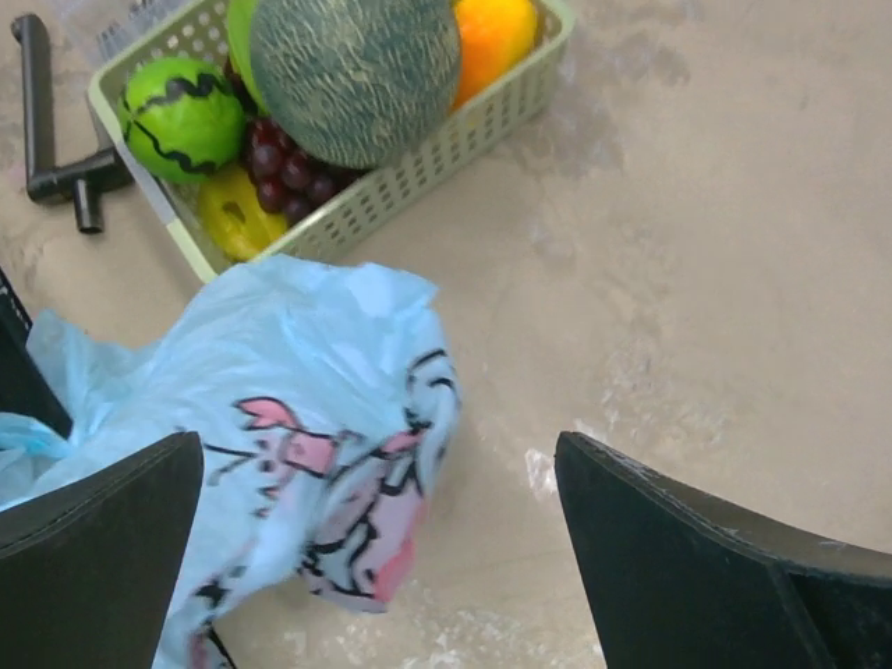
Pulling a string tight with the melon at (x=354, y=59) as the anchor and the orange at (x=498, y=49) as the far end, which way does it stretch in the image, right or left? Answer: Right.
Is there more horizontal room between the bag at (x=297, y=368) and the right edge of the photo than between it and the left edge? Answer: Yes.
If the melon had been mistakenly moved to exactly where the orange at (x=498, y=49) is, which way would it need to go back in the image, left or right? Answer: Left.
Seen through the front of a slide of this image, which side holds the green basket at (x=190, y=35), right or left? Answer: Left.
If the robot kept only the right half of the image, would the part of the green basket at (x=190, y=35) still be visible? Answer: No.
